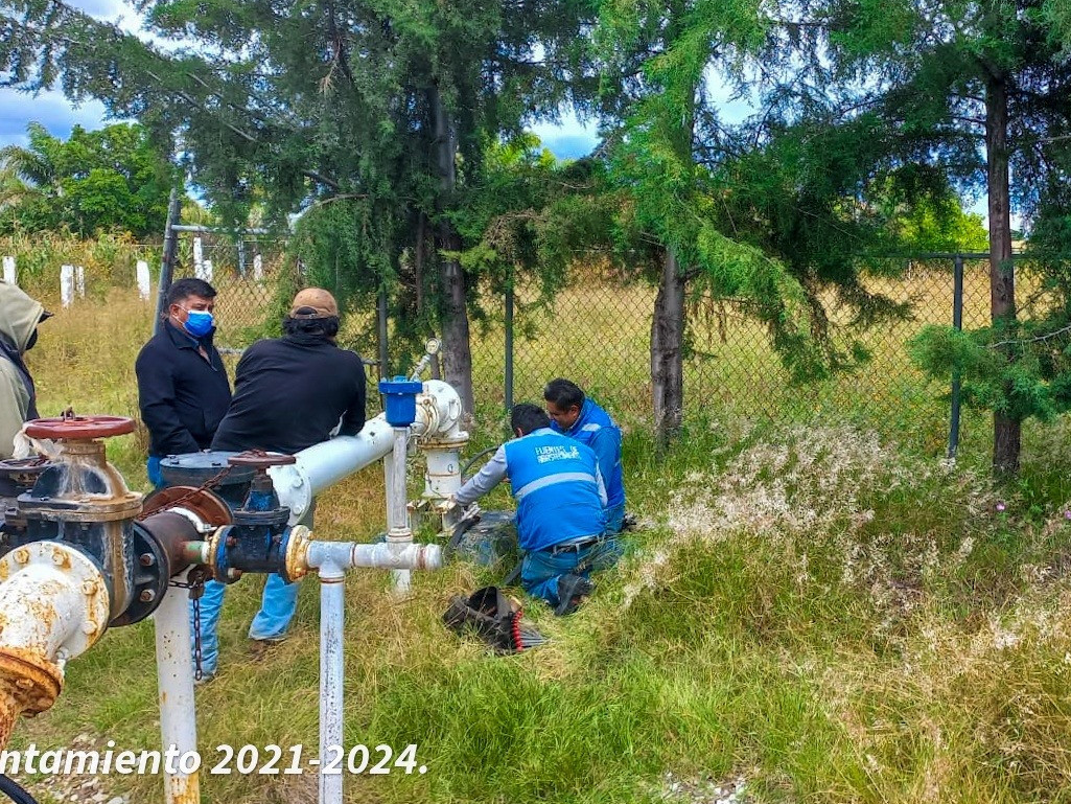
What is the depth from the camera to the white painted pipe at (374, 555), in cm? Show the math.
Edge pixels: (306, 554), (443, 559)
Actual span across the line of sight: about 38.2 cm
Span in the image = sqrt((443 - 306)^2 + (559 - 554)^2) = 137 px
Focal length: about 950 px
Depth = focal length * actual span / span in the image = 950 * 38.2 / 137 = 264.9 cm
